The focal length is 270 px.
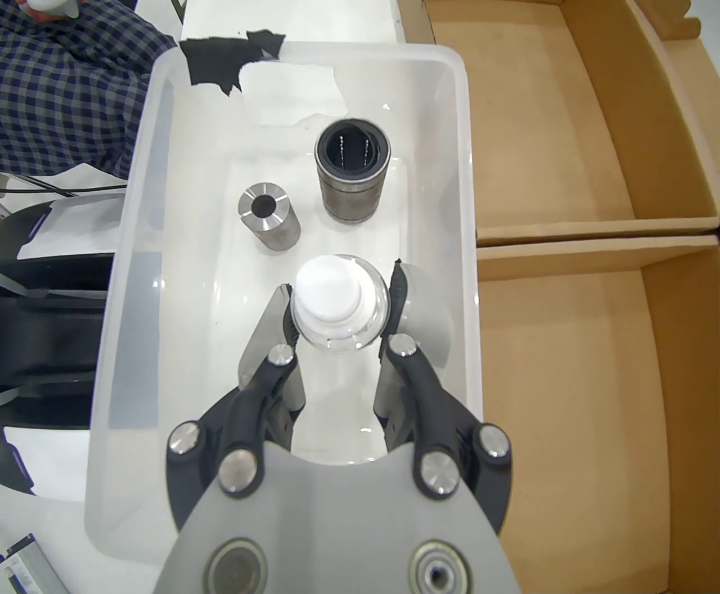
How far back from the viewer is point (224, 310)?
228mm

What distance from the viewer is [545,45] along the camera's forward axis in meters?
0.273

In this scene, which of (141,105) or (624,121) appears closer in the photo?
(624,121)

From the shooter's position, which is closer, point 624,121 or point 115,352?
point 115,352

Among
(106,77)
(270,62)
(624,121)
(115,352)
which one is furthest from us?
(106,77)

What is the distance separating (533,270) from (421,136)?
5.54 inches

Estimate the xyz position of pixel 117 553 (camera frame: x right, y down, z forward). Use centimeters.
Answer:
(-11.8, 13.2, 11.5)

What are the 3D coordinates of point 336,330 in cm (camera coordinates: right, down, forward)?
(-0.7, 1.7, 10.1)

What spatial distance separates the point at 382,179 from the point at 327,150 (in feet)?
0.139

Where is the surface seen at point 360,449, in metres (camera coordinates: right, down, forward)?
(0.004, 0.132, 0.213)

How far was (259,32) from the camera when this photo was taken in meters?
0.153

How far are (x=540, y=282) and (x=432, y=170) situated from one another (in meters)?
0.139

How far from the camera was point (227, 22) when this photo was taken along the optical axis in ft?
0.915

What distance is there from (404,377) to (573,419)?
0.231m

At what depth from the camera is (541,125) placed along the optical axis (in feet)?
0.842

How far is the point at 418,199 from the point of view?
23.8 cm

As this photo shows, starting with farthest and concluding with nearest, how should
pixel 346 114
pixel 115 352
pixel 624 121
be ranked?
pixel 624 121
pixel 346 114
pixel 115 352

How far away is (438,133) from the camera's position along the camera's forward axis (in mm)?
184

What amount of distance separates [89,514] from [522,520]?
11.43 inches

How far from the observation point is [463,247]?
0.466 ft

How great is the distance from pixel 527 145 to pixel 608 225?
124 millimetres

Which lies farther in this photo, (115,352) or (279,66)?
(279,66)

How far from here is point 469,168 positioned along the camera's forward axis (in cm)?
14.9
